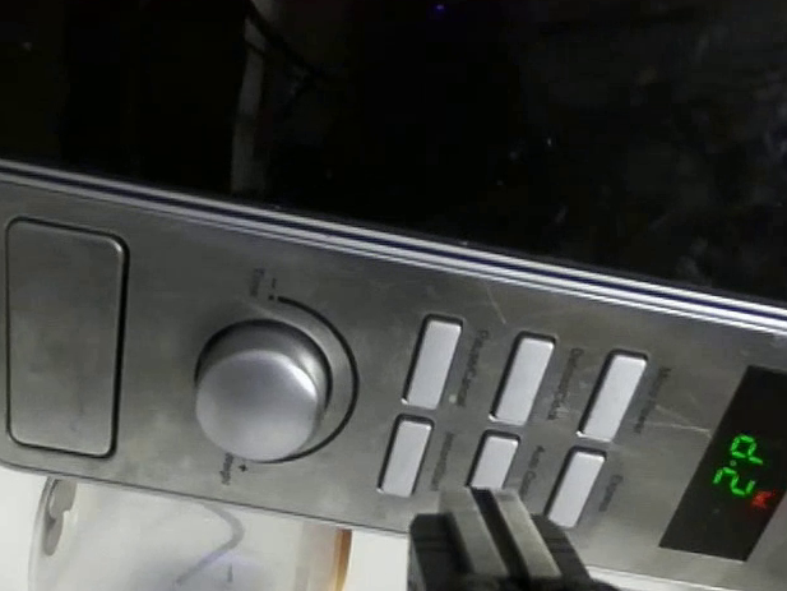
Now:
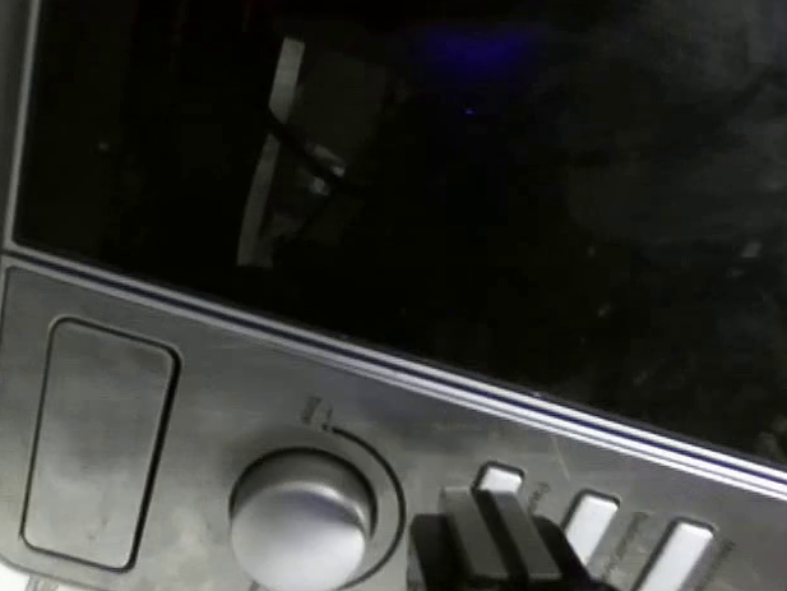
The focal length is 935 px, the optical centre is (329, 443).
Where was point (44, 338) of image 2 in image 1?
[0, 240]
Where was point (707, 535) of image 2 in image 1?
[642, 364]
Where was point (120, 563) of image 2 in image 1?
[102, 450]
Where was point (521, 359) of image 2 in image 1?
[445, 210]
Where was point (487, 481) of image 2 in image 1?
[430, 333]
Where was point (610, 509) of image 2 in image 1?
[548, 349]
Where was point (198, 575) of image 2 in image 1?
[175, 453]
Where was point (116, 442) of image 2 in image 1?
[82, 334]
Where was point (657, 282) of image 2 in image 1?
[564, 119]
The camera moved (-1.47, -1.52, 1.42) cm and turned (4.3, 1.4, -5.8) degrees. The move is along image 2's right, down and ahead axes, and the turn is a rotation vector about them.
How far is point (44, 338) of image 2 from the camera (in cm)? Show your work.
In image 1: (0, 240)
Lens distortion: small
Corrected for the turn = (0, 240) rotated by (-4.3, -1.4, 5.8) degrees = (-2, 278)
Shift in y = 278 - 338 = -60 px
Pixels from centre = 278 - 443 = -165 px
Depth = (focal length * move down - pixels from centre * move ahead) / shift = (935 * (-1.52) - (-165) * 1.42) / (-60) = (-1421.2 - (-234.3)) / (-60) = -1186.9 / (-60) = 19.8 cm
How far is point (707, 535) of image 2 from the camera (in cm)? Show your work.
In image 1: (642, 364)
Lens distortion: small
Corrected for the turn = (642, 364) rotated by (-4.3, -1.4, 5.8) degrees = (619, 465)
Shift in x = 619 - 707 = -88 px
Pixels from centre = 619 - 329 = 290 px
Depth = (focal length * move right - pixels from centre * move ahead) / shift = (935 * (-1.47) - 290 * 1.42) / (-88) = (-1374.45 - 411.8) / (-88) = -1786.25 / (-88) = 20.3 cm
